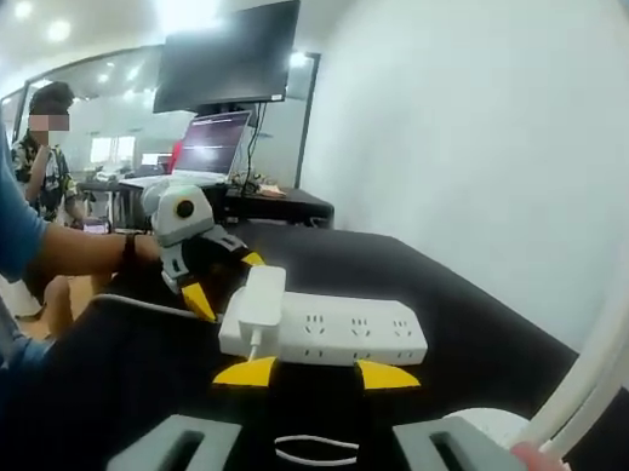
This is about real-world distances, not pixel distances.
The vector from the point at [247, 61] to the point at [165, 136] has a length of 102.1 inches.
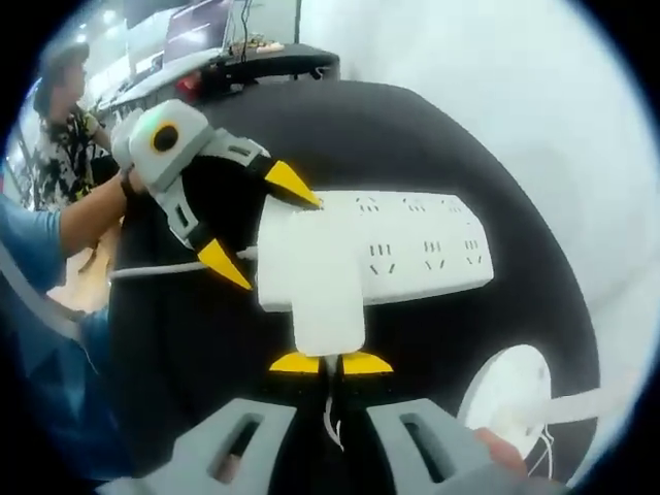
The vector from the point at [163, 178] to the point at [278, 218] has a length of 4.2 inches.
